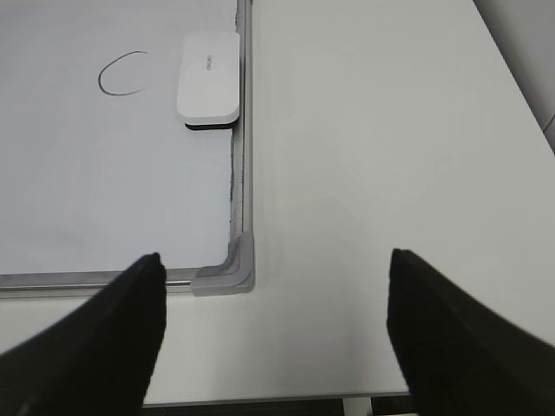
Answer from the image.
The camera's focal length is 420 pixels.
Is point column 418, row 56 less than 0.8 meters from the camera? Answer yes or no.
Yes.
Which sits closer to the camera, point column 512, row 122 or point column 435, row 364, in this frame?
point column 435, row 364
Please tell me the depth of point column 114, row 373 as seen from the camera. Measure in m.
0.085
For point column 10, row 360 and point column 442, row 231, whose distance to the camera is larger?
point column 442, row 231
